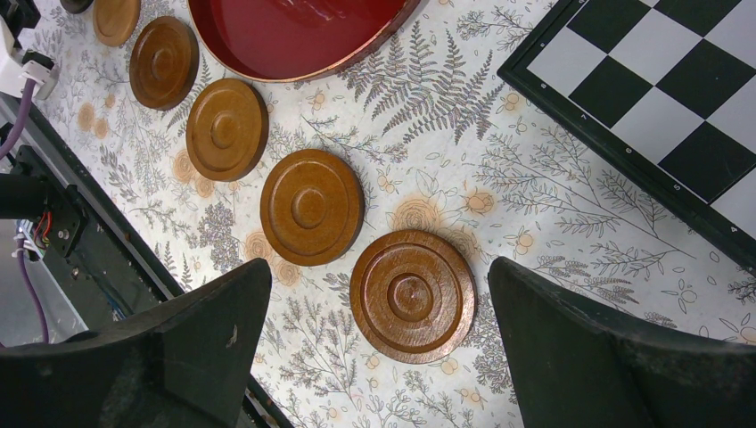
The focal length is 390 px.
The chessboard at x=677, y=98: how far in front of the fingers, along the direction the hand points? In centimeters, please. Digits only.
12.7
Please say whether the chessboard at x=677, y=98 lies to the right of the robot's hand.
Yes.
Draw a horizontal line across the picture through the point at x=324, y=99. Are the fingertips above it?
No.
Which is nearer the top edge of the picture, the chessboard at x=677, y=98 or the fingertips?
The chessboard at x=677, y=98.
